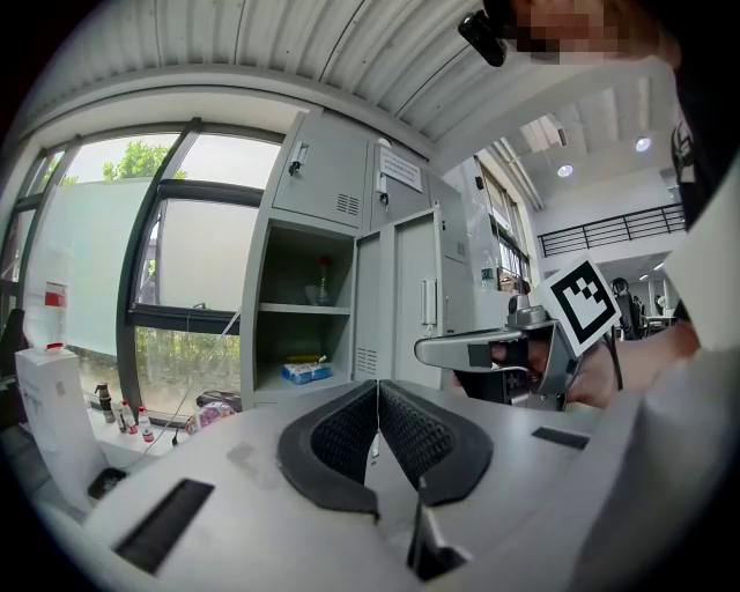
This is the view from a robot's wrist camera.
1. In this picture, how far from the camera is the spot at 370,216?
53.6 cm
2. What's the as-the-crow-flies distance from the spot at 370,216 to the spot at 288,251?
36.2 cm
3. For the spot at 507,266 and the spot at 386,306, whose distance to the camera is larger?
the spot at 507,266
